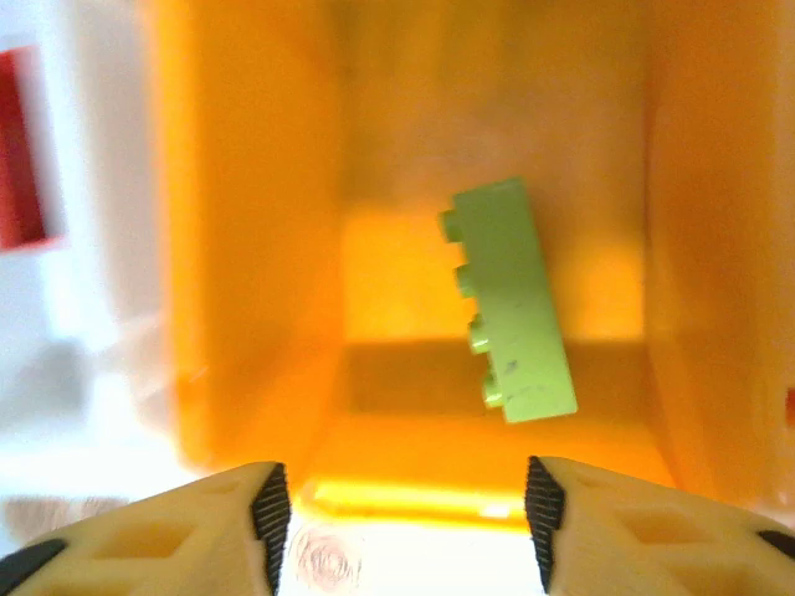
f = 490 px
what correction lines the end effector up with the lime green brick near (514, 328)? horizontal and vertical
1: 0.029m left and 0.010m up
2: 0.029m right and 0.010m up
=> 2
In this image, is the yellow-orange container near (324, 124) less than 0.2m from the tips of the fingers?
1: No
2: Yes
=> 2
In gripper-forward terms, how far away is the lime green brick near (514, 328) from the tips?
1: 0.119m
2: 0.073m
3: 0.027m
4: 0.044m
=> 4
